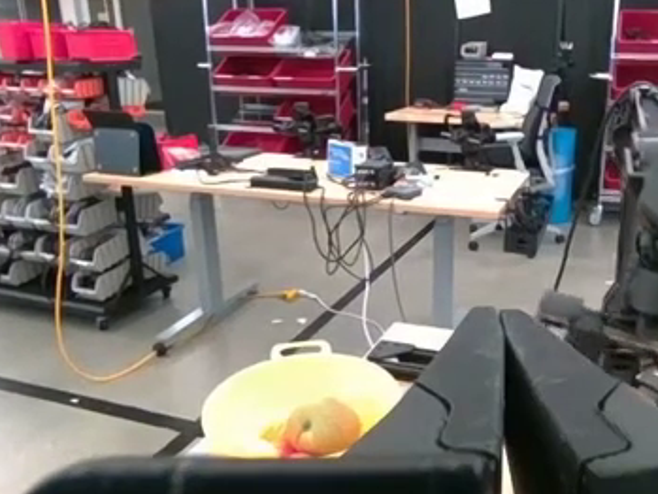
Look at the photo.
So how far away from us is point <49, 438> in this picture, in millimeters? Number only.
2332
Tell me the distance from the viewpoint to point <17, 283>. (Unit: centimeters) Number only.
332
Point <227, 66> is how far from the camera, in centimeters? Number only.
540
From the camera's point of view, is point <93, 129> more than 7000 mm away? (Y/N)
N
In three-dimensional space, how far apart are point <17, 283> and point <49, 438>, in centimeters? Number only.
123
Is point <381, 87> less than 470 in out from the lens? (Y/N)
Y
